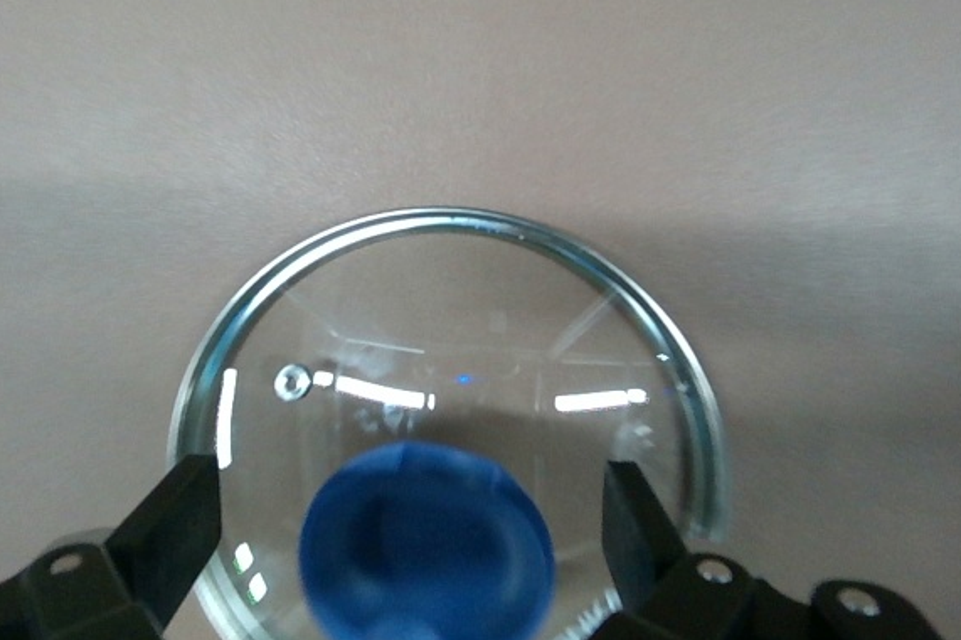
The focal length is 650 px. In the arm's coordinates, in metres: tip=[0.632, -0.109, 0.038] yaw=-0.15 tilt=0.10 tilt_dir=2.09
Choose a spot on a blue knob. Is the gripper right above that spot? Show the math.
Blue knob: pixel (426, 546)
Going straight down, the gripper lands at: (412, 496)
Offset right in the image ≈ 0.004 m
Offset up in the image ≈ -0.012 m
Image right, in the arm's axes = (cos(yaw), sin(yaw)) = (cos(-0.15), sin(-0.15)) = (0.989, -0.149)
Image up, in the arm's axes = (-sin(yaw), cos(yaw)) = (0.149, 0.989)
Move = offset right × image right + offset up × image up = 0.004 × (0.989, -0.149) + (-0.012) × (0.149, 0.989) = (0.002, -0.012) m
Target = tip + move = (0.632, -0.109) + (0.002, -0.012) = (0.634, -0.121) m
Distance to move = √(0.002² + (-0.012)²) = 0.012 m
Lined up (within 0.02 m)? 0.012 < 0.02, so yes
